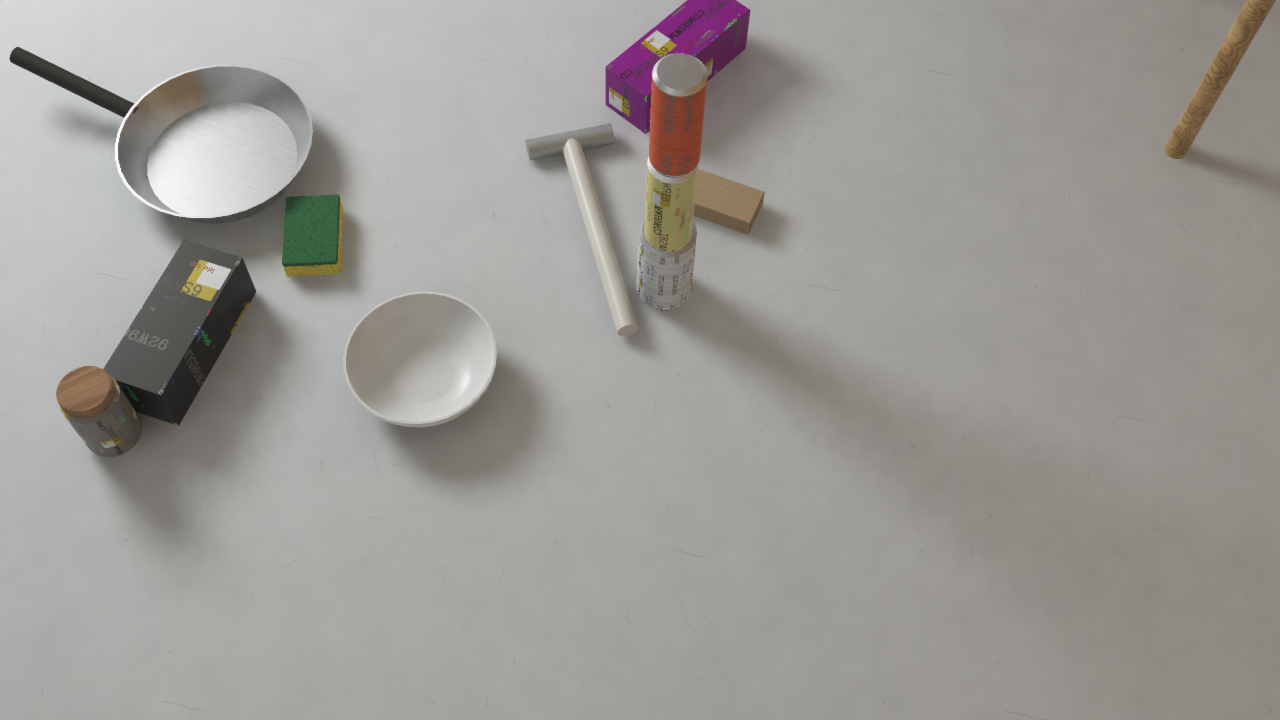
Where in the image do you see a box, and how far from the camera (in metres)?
[181, 331], 1.528 metres

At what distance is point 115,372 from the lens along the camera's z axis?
150.1cm

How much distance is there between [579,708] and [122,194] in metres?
0.86

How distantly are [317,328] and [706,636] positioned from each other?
1.911 ft

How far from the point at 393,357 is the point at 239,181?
330 mm

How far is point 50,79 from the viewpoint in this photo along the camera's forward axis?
172.4cm

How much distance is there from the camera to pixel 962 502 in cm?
152.6

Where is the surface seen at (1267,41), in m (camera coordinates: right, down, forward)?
(0.854, -0.433, 1.874)

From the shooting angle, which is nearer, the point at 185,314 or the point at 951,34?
the point at 185,314

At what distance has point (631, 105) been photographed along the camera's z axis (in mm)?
1748

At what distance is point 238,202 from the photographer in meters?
1.70

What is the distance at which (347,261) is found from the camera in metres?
1.67

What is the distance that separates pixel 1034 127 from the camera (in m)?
1.79

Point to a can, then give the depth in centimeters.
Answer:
(677, 114), 133.0 centimeters

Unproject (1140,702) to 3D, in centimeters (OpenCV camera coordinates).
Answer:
(51.6, 35.3, 141.8)

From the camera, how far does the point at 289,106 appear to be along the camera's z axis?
1.75 metres

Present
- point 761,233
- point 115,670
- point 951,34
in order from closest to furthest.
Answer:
point 115,670
point 761,233
point 951,34

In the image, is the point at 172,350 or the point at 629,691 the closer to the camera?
the point at 629,691

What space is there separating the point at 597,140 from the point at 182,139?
1.729 feet
